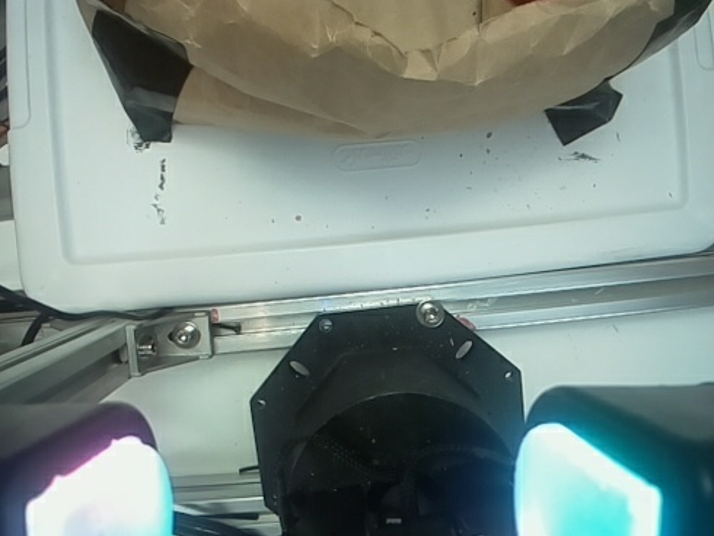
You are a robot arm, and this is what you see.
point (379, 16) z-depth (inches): 10
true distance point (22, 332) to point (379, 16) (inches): 11
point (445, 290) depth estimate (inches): 11
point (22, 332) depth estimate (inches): 10
